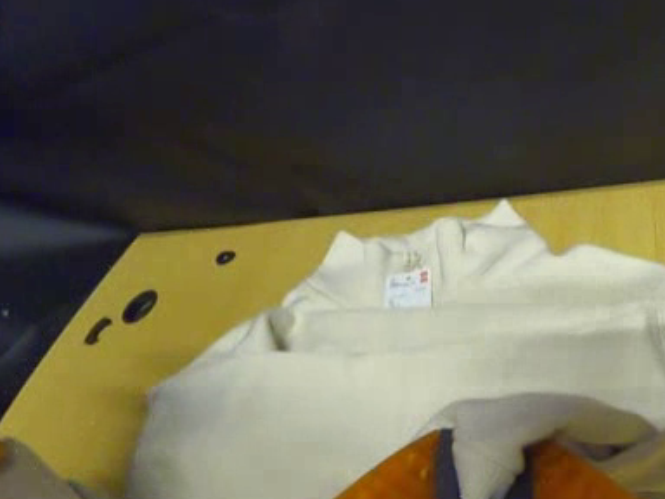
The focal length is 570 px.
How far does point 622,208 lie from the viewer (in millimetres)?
403

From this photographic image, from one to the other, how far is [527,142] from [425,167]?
0.09 m

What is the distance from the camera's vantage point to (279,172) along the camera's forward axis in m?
0.50

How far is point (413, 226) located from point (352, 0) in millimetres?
260

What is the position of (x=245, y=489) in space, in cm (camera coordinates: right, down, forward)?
(-6.2, 17.0, 32.1)

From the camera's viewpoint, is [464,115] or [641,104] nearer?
[641,104]

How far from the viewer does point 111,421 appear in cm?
50.4

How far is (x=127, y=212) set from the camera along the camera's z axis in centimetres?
67.5

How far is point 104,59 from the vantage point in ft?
1.32

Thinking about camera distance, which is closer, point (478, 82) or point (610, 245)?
point (478, 82)

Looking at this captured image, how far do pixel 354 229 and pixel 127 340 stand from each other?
29.6 cm

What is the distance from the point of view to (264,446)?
0.34 m

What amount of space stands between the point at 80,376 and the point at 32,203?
26.5 cm

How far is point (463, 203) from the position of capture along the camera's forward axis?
491mm

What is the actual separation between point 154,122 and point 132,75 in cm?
6.3

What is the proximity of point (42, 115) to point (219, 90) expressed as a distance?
22.9cm

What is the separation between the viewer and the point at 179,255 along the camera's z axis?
0.69m

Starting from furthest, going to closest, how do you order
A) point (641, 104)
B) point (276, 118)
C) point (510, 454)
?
1. point (276, 118)
2. point (641, 104)
3. point (510, 454)

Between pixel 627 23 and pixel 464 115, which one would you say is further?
pixel 464 115

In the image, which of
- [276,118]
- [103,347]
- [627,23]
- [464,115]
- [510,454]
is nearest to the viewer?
[510,454]

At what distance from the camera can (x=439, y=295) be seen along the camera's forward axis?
424 millimetres

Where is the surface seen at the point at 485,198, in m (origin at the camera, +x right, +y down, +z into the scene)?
(0.133, -0.050, 0.471)

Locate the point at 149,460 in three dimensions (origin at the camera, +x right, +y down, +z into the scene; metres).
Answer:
(-0.139, 0.172, 0.366)
